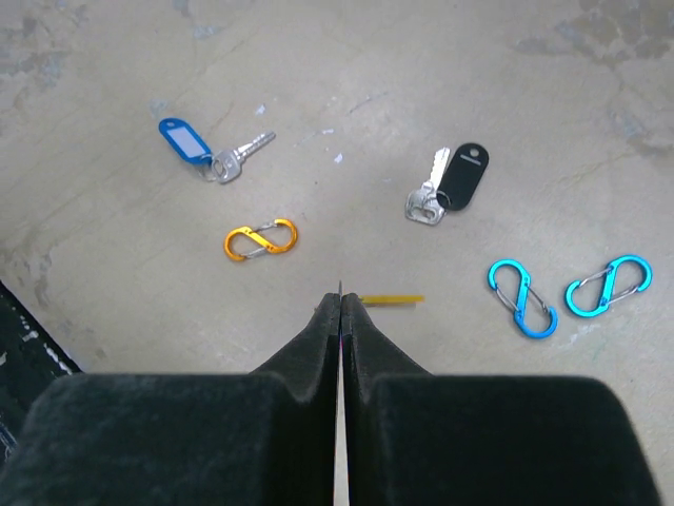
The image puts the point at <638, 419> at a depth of 0.230 m.
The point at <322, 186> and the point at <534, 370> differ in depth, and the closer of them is the point at <534, 370>.
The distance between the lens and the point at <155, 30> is 0.330 m.
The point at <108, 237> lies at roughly 0.305 m from the camera.
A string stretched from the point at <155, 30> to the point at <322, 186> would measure 0.198 m.
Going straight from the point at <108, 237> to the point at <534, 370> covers 0.305 m.
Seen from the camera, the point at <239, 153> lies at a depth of 0.298 m.
